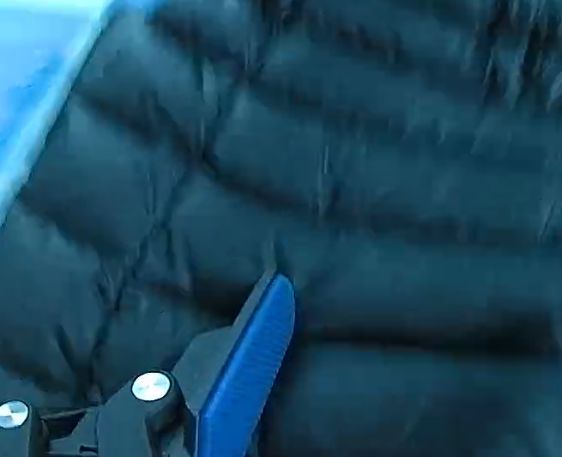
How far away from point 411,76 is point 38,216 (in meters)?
0.13

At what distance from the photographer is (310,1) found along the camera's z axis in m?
0.18

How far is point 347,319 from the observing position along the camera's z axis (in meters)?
0.13

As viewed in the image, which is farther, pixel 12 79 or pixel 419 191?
pixel 12 79

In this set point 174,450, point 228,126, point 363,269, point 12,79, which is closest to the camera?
point 174,450

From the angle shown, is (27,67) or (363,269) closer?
(363,269)

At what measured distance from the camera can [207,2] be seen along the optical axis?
18.0cm

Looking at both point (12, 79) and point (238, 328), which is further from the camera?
point (12, 79)

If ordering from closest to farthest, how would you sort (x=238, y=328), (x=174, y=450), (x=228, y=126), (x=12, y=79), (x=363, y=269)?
(x=174, y=450), (x=238, y=328), (x=363, y=269), (x=228, y=126), (x=12, y=79)

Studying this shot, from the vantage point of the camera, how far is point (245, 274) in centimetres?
13.5

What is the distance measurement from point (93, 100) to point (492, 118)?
13.5cm

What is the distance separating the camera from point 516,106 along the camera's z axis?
0.17 meters

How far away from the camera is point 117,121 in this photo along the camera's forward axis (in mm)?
159

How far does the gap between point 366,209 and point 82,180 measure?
0.274 ft

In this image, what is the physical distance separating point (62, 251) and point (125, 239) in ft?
0.06

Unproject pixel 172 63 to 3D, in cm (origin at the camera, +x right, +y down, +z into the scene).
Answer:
(-3.8, -5.3, 16.9)

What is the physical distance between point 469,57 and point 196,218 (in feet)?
0.37

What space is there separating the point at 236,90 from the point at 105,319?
0.08 meters

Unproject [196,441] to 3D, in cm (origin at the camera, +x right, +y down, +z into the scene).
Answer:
(-1.4, 3.2, 7.5)

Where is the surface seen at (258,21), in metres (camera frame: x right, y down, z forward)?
(-0.010, -0.072, 0.176)

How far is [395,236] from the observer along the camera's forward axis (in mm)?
141

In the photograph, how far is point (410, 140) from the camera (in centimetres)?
15.8

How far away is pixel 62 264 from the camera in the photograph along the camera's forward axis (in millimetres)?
133
